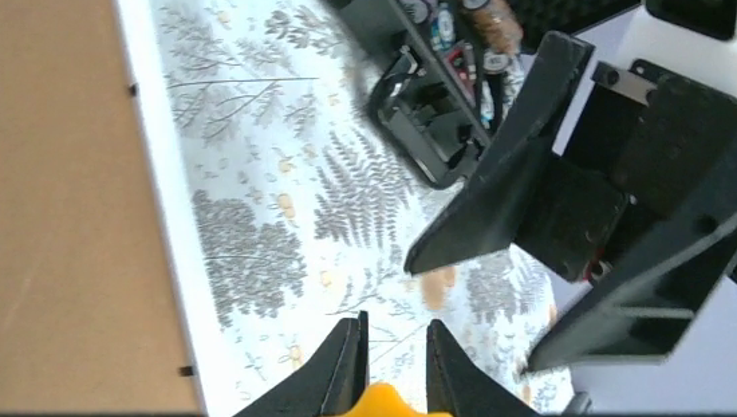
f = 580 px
### Estimate depth: the spot at pixel column 314, row 408.
[1] 8 cm [2] 4 cm
1

### Estimate the camera's range to the spot at pixel column 410, row 195.
[1] 113 cm [2] 52 cm
2

### How far into the scene is the spot at pixel column 209, row 70, counting from the camera?
[1] 68 cm [2] 134 cm [3] 35 cm [4] 18 cm
3

### camera distance: the spot at pixel column 509, row 341 less than the spot at pixel column 726, row 69?
[1] No [2] Yes
1

### What's the z-distance of the spot at pixel column 676, row 360 from the camera?
[1] 42 cm [2] 81 cm
2

### How far is the spot at pixel column 405, row 353 from where the picture was taken?
[1] 45 cm [2] 30 cm
1

### Please estimate how far the spot at pixel column 405, row 353 lies from the spot at pixel column 410, row 195.
[1] 21 cm [2] 42 cm [3] 29 cm [4] 14 cm
4

